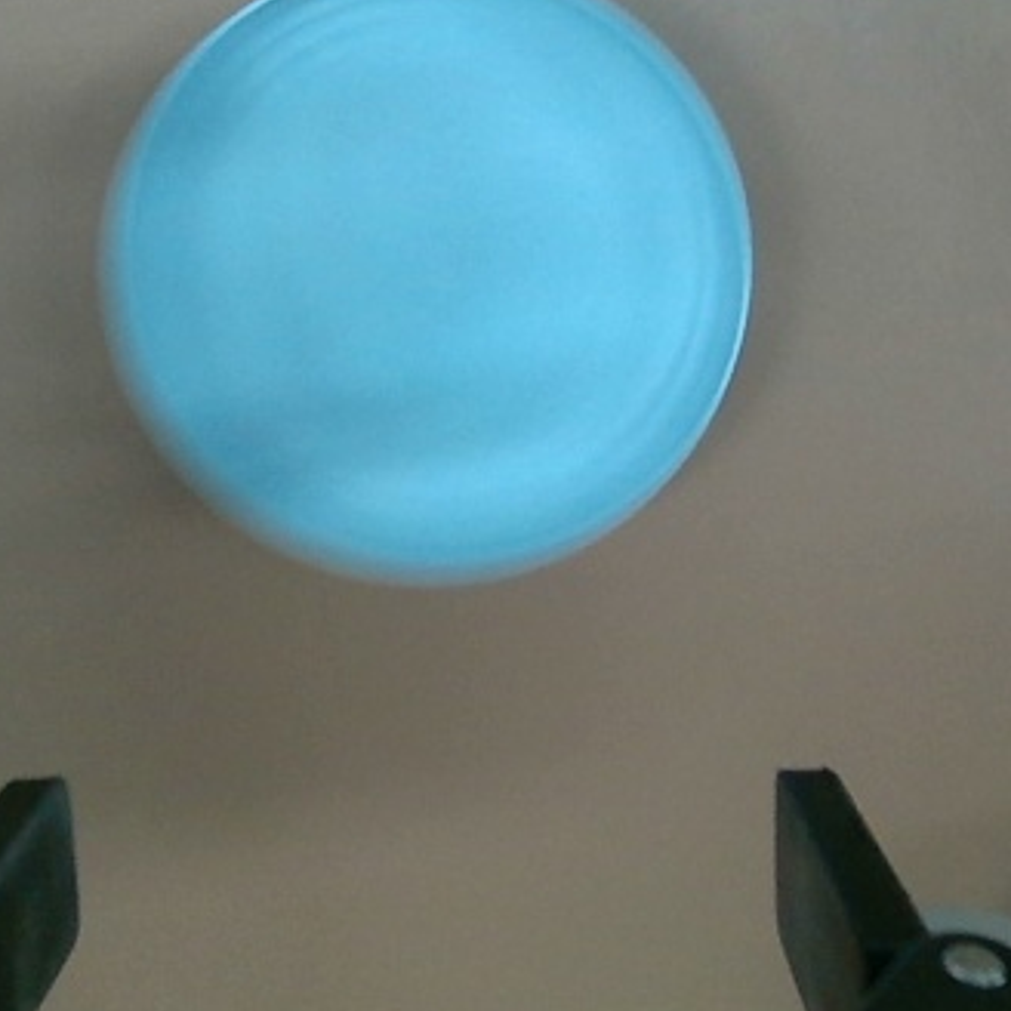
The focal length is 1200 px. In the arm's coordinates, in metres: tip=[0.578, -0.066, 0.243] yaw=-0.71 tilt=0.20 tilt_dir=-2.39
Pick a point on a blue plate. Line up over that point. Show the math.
Blue plate: at (426, 248)
Going straight down, the gripper lands at: (480, 311)
Gap right in the picture ≈ -0.017 m
Gap up in the picture ≈ 0.021 m
Picture right, in the arm's axes = (cos(yaw), sin(yaw)) = (cos(-0.71), sin(-0.71)) = (0.758, -0.652)
Picture up, in the arm's axes = (-sin(yaw), cos(yaw)) = (0.652, 0.758)
Move = gap right × picture right + gap up × picture up = -0.017 × (0.758, -0.652) + 0.021 × (0.652, 0.758) = (0.001, 0.027) m
New position = tip + move = (0.578, -0.066) + (0.001, 0.027) = (0.579, -0.039) m
Distance to move = √(0.001² + 0.027²) = 0.027 m
Already lined up (within 0.02 m)? 0.027 ≥ 0.02, so no
